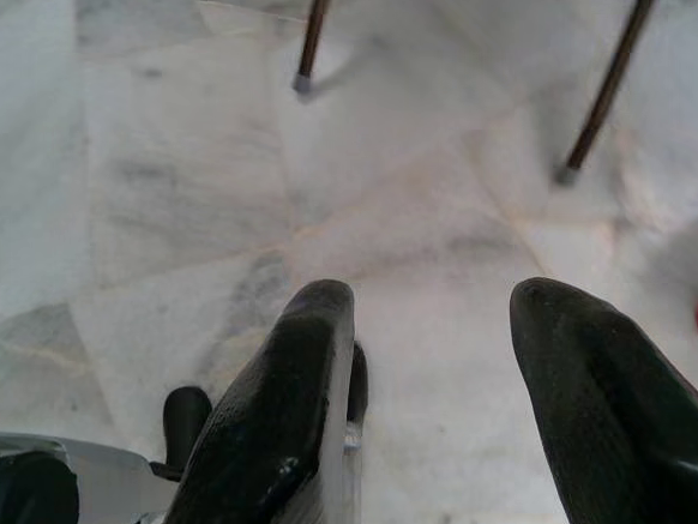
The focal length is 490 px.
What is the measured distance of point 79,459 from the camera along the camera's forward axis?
0.340m

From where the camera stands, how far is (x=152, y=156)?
2.510 ft

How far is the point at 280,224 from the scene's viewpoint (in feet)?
2.334

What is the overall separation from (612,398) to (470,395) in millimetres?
615

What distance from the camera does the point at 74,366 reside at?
0.712 meters

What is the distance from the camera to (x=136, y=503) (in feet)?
1.283

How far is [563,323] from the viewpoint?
7.7 cm

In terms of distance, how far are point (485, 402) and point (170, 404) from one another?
0.424 m

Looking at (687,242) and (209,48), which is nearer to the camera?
(687,242)

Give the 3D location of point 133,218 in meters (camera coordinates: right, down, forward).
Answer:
(-0.328, -0.066, 0.743)

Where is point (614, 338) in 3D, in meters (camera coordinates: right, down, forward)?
(0.037, 0.011, 0.068)

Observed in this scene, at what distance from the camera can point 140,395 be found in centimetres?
69.3

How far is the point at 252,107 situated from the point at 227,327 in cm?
34.4

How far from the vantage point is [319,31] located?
0.713 m

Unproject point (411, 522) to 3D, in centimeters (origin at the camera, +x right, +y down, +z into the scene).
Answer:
(8.0, 33.4, 62.2)

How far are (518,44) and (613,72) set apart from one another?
21.5 centimetres

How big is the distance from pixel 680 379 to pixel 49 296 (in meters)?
0.836

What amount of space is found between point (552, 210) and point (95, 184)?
69.3 centimetres

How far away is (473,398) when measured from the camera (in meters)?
0.641
